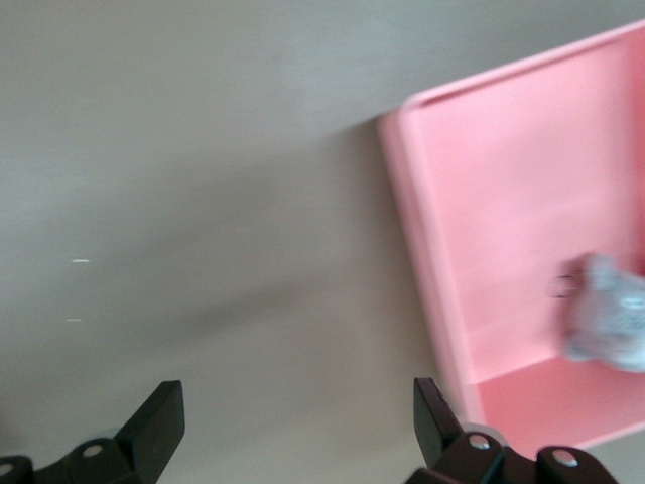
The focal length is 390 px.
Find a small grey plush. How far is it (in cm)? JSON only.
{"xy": [609, 322], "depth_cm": 34.2}
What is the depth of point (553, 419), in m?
0.360
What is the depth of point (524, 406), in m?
0.382
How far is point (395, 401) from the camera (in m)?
0.415
